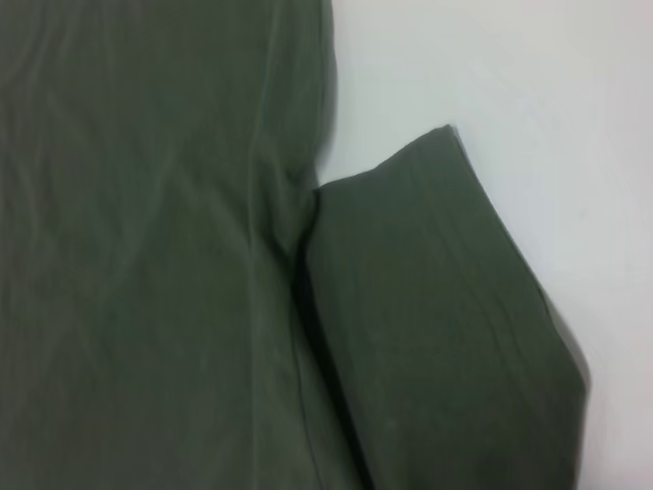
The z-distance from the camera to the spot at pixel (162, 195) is 31.9 centimetres.
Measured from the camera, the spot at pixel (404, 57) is 27.0 centimetres away.
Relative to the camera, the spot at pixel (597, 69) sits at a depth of 22.2 centimetres.
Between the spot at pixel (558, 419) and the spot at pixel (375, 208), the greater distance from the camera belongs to the spot at pixel (375, 208).
